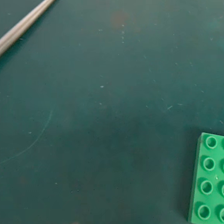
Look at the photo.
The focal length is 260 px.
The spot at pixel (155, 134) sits 8.7 in from the camera.
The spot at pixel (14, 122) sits 9.5 in from the camera.
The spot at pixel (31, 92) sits 9.8 in from the camera.
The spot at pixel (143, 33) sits 10.0 in from the camera.
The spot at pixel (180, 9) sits 10.2 in from the camera.
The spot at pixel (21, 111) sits 9.6 in from the camera.
